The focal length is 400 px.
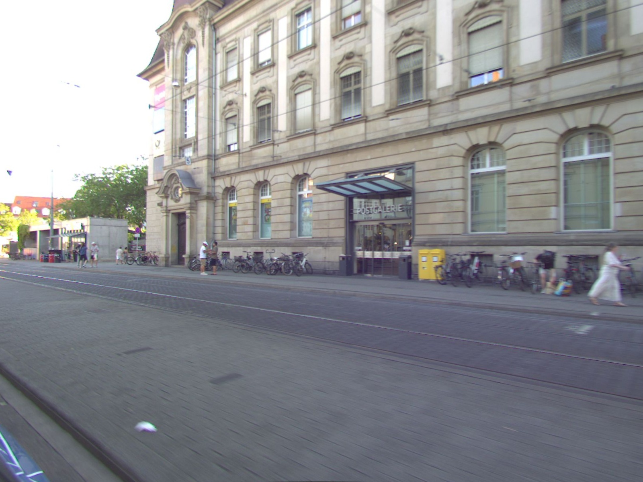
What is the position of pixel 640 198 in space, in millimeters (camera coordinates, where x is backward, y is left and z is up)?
(-12725, -10083, 1300)

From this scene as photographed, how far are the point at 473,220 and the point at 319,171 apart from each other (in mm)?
8509

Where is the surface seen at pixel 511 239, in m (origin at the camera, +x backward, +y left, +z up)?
(-15.11, -7.13, 0.04)

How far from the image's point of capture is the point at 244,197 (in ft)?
84.9

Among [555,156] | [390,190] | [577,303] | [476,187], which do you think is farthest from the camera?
[390,190]

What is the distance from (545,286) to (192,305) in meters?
10.5

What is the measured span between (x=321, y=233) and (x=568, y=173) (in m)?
11.4

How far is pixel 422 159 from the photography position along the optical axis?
58.0 ft

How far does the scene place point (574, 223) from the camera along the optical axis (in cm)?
1452

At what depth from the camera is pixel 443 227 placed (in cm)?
1695

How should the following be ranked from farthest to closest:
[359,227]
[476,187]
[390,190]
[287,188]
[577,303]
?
1. [287,188]
2. [359,227]
3. [390,190]
4. [476,187]
5. [577,303]

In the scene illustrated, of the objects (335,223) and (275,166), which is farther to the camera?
(275,166)

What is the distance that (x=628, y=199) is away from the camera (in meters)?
12.9

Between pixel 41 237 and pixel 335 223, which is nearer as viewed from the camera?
pixel 335 223

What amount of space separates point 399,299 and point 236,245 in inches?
658

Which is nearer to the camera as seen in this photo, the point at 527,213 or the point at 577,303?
the point at 577,303

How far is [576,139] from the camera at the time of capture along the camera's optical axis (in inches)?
563

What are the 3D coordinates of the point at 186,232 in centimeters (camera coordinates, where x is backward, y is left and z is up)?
(-3013, 1020, 61)

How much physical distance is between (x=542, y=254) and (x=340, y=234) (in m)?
9.42

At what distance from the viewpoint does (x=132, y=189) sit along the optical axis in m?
49.8

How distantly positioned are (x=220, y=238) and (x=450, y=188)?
53.9ft

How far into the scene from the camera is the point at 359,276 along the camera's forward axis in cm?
2018

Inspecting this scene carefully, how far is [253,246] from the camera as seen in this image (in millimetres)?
24833
